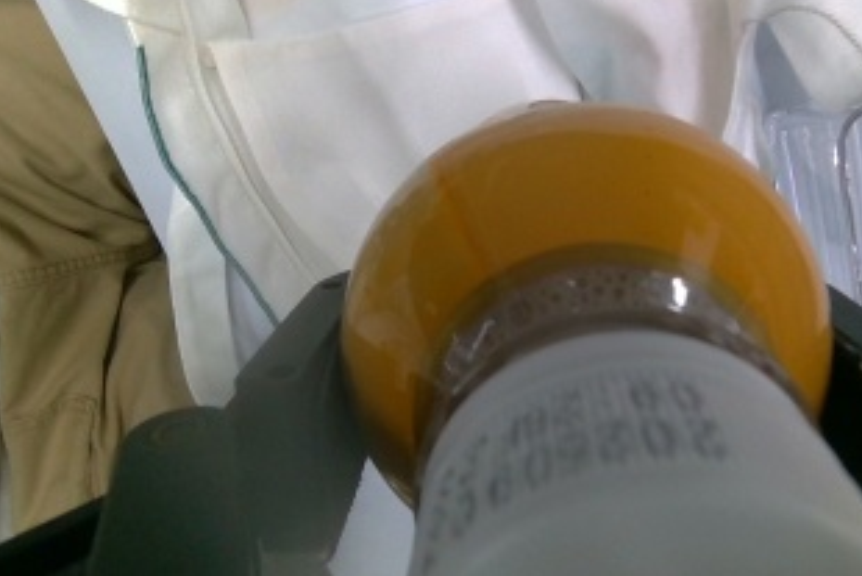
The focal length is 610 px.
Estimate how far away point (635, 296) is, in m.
0.066
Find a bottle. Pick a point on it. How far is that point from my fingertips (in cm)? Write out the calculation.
Where the fingertips would meet: pixel (558, 304), depth ≈ 11.2 cm
Bottle: pixel (588, 329), depth ≈ 6.1 cm
Ahead = object depth - fingertip depth = 6.1 - 11.2 = -5.1 cm
Right of the fingertips ≈ -0.1 cm
Down from the fingertips ≈ 0.0 cm
Total distance = √(ahead² + right² + down²) = √((-5.1)² + (-0.1)² + 0.0²) = 5.1 cm
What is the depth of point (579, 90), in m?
0.263
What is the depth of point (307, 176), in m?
0.248
